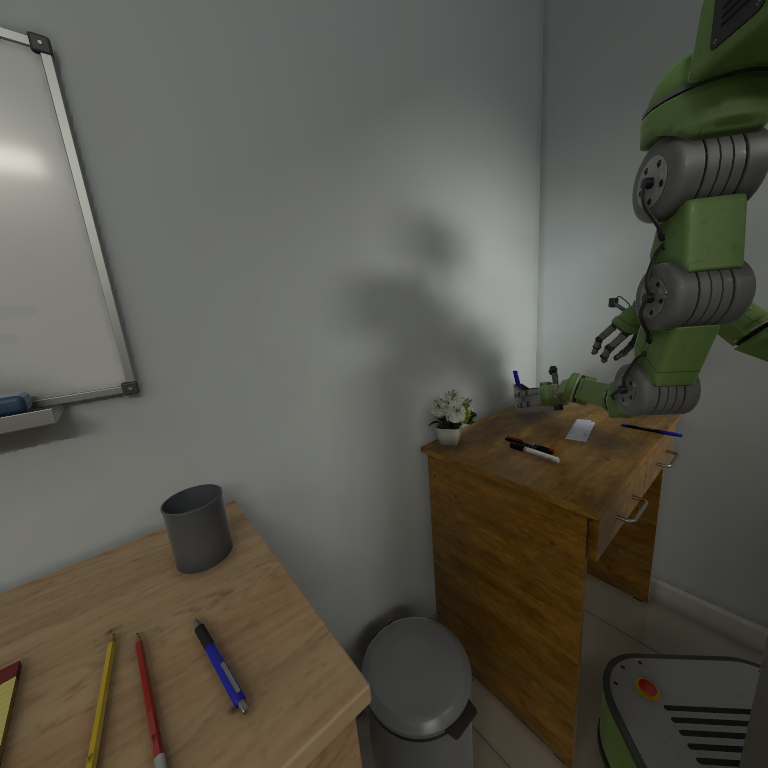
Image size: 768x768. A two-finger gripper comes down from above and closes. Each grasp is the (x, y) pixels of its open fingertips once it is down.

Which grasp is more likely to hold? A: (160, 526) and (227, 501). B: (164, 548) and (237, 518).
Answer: A

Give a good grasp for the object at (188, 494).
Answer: [[160, 529], [229, 504]]

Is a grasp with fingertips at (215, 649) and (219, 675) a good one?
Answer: No

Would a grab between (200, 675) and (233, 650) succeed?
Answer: Yes

